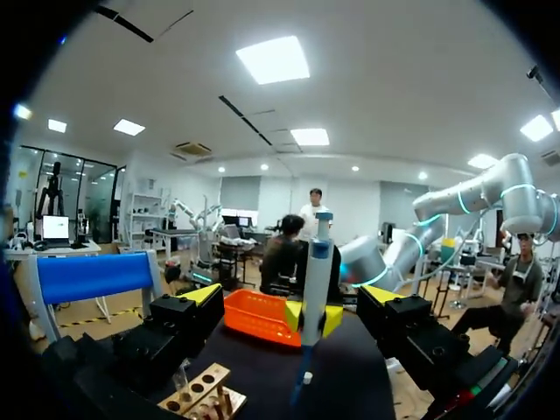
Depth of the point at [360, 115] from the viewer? 85.8 inches
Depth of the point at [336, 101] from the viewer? 77.0 inches
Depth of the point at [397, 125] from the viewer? 85.6 inches
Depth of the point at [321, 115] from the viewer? 91.6 inches
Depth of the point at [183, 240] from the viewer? 190.9 inches
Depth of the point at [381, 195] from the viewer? 195.6 inches
